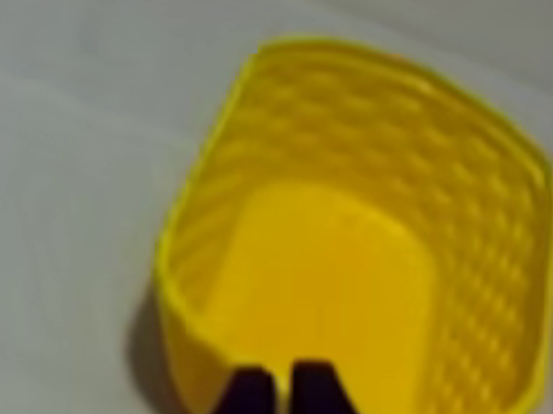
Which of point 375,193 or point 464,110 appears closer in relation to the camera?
point 464,110

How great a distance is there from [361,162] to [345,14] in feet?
0.59

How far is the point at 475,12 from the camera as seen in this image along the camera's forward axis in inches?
24.94

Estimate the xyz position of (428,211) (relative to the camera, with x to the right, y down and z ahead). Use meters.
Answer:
(0.089, 0.003, 0.505)

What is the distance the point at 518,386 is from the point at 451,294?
0.402 ft

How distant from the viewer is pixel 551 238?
0.42 meters

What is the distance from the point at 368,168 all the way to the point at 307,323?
102mm

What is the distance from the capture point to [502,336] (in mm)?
422

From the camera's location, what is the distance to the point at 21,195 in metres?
0.46

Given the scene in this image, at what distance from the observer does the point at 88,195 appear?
0.48 metres

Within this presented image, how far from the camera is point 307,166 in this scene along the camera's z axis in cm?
51.0

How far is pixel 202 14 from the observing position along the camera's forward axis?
0.59 m

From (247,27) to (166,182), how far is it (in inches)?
6.14

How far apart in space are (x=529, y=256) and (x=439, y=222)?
77 millimetres

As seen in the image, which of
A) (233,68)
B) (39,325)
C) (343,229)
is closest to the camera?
(39,325)

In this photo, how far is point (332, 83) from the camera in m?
0.47

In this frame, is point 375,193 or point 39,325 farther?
point 375,193

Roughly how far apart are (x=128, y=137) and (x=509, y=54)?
0.31m

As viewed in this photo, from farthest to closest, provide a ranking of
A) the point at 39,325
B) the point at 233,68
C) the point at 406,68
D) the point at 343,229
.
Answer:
the point at 233,68
the point at 343,229
the point at 406,68
the point at 39,325

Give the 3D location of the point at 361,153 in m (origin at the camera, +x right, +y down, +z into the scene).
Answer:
(0.049, -0.031, 0.501)

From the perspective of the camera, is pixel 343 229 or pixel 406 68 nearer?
pixel 406 68

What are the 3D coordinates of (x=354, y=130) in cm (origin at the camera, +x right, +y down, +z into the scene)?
(4.4, -4.3, 49.0)

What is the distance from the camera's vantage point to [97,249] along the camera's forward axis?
457 mm
